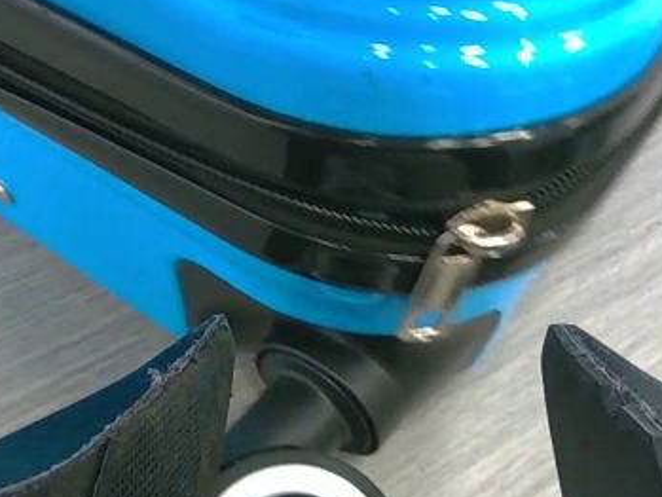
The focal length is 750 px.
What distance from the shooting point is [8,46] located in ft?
0.479

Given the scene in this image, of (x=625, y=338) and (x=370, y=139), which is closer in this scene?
(x=370, y=139)

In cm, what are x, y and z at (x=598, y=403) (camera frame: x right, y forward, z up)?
(4.1, 10.9, -2.3)

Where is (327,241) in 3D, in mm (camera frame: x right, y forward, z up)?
(0, 140, 1)

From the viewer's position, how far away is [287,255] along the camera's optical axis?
0.488 ft

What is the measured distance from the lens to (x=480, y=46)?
106 millimetres

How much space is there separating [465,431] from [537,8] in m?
0.159

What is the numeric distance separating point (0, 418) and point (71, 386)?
0.068 feet

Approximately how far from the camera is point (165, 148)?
0.462 ft

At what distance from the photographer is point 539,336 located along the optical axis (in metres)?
0.255

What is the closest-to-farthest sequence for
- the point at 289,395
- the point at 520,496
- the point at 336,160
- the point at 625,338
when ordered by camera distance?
the point at 336,160 < the point at 289,395 < the point at 520,496 < the point at 625,338

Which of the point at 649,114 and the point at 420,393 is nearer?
the point at 649,114

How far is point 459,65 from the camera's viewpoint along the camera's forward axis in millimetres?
107

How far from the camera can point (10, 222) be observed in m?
0.273

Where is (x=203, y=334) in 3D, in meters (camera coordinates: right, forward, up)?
(-0.023, 0.143, -0.016)

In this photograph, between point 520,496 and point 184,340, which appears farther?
point 520,496

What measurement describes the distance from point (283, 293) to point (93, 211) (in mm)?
65

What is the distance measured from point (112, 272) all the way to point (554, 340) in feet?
0.464

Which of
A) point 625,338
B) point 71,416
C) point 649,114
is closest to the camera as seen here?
point 71,416

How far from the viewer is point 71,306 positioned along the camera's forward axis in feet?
0.835

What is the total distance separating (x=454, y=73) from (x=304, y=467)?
10.5cm

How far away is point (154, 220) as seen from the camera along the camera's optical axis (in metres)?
0.182

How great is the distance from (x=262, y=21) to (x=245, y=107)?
0.016 meters
